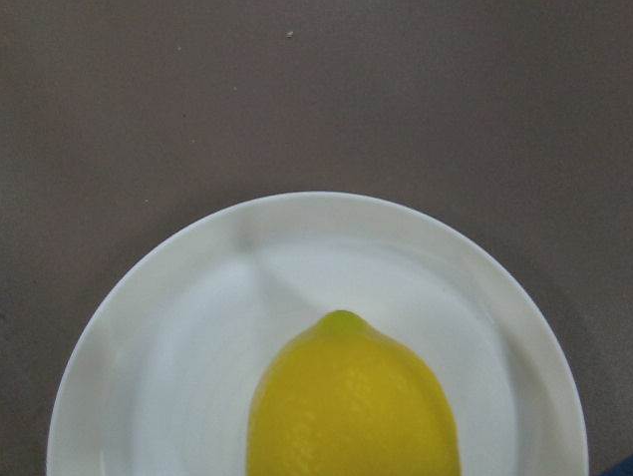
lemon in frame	yes
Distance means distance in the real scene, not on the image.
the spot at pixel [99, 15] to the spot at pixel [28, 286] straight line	115 millimeters
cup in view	no
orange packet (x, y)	can't see any orange packet
